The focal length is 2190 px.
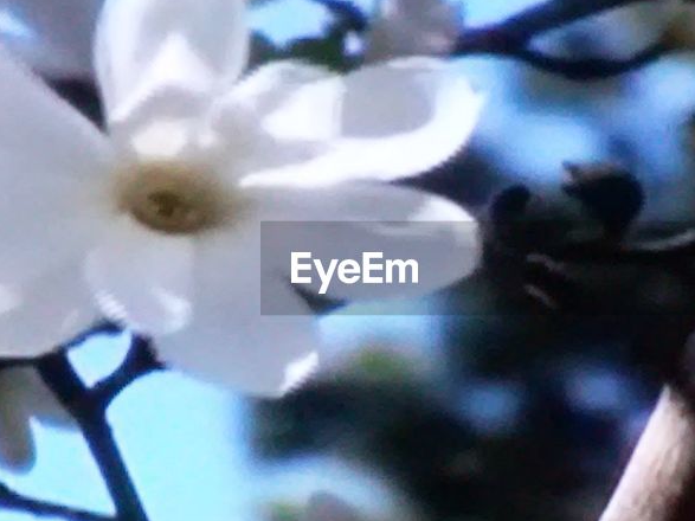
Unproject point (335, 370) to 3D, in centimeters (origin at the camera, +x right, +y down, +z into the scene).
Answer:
(-1, 5, 109)

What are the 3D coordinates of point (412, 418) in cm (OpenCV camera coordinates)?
(4, 9, 119)

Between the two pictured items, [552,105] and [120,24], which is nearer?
[120,24]

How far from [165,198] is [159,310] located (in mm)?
38

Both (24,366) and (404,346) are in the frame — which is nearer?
(24,366)

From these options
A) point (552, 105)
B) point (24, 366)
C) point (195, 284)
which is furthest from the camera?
point (552, 105)

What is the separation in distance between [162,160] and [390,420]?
2.43ft

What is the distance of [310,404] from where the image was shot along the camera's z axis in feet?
4.01

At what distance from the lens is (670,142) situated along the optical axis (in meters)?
0.97

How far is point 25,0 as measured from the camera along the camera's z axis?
0.53 m

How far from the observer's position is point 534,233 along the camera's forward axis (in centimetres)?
61

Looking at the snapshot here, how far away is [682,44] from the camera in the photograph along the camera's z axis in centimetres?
68

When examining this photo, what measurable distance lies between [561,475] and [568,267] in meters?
0.40

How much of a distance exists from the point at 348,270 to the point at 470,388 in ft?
2.45

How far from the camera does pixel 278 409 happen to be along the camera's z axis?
47.2 inches

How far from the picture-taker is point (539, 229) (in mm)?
614

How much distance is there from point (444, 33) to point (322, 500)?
0.16 metres

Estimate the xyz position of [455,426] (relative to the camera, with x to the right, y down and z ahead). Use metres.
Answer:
(0.06, 0.09, 1.19)

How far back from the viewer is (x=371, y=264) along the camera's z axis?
443 millimetres

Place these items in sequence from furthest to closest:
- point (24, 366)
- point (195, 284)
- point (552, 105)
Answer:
1. point (552, 105)
2. point (24, 366)
3. point (195, 284)

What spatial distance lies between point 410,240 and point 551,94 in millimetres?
620

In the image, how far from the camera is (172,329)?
0.42m
